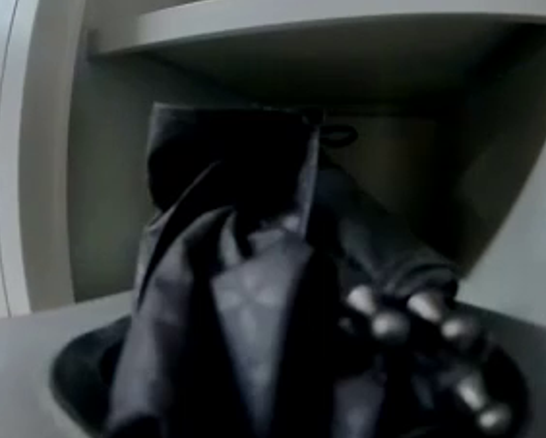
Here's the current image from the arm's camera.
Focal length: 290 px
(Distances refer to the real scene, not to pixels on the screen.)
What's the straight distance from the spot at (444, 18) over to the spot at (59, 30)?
About 192 millimetres.

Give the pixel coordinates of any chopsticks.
Not in the image.

